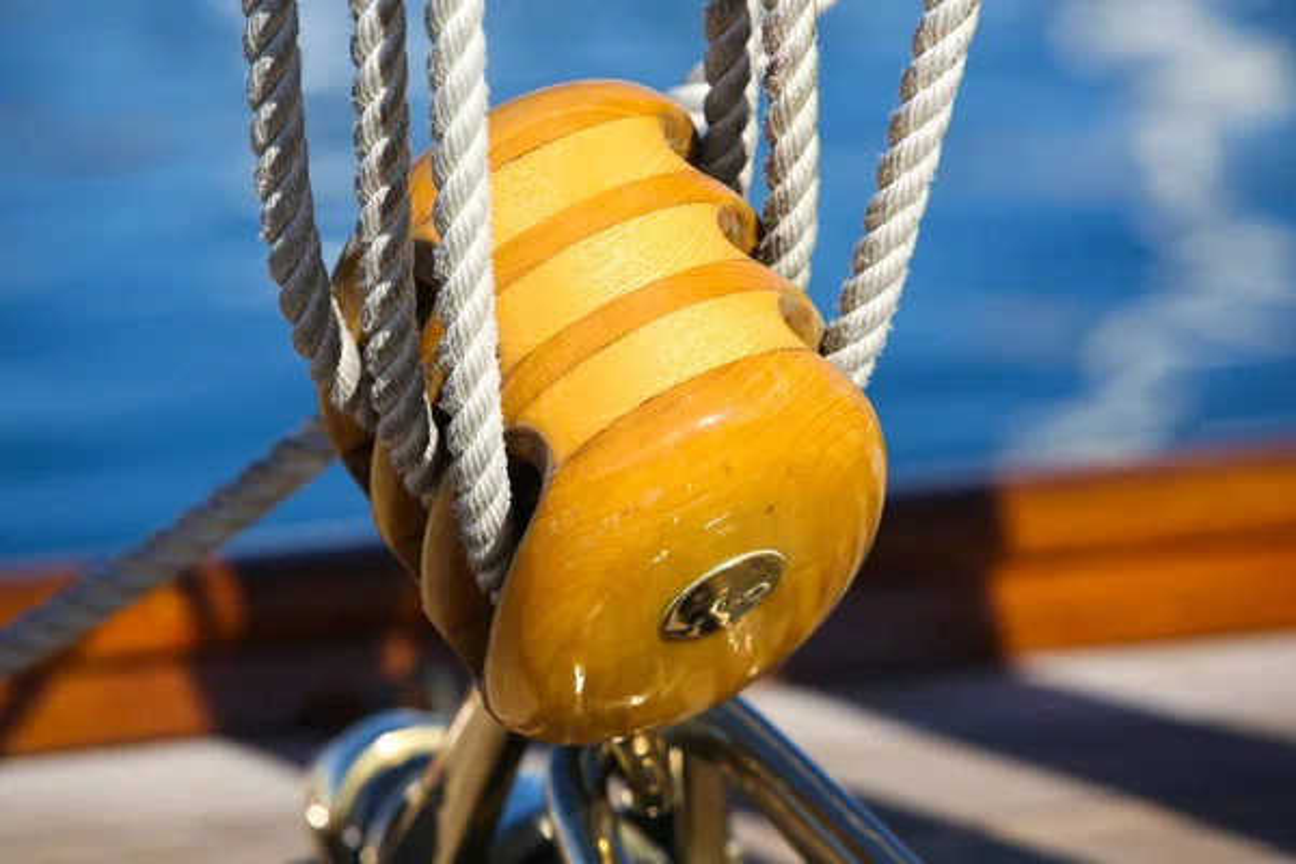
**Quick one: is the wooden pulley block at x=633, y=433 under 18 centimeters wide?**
Yes.

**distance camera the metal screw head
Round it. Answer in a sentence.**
The metal screw head appears at a camera distance of 67 centimeters.

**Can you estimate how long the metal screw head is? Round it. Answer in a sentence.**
Based on the photo, the length of the metal screw head is estimated at 3 centimeters.

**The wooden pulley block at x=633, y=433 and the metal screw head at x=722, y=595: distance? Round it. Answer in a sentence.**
The real-world distance between the wooden pulley block at x=633, y=433 and the metal screw head at x=722, y=595 is approximately 5 centimeters.

